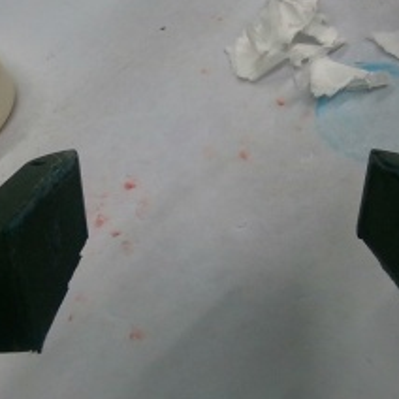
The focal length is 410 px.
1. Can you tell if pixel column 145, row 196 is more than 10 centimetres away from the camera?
Yes
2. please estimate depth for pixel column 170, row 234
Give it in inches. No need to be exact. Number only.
6
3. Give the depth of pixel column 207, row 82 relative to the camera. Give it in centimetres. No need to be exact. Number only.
18
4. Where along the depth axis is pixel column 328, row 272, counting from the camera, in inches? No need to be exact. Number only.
5
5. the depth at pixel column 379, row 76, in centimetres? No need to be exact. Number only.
16
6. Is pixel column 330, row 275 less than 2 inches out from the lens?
No
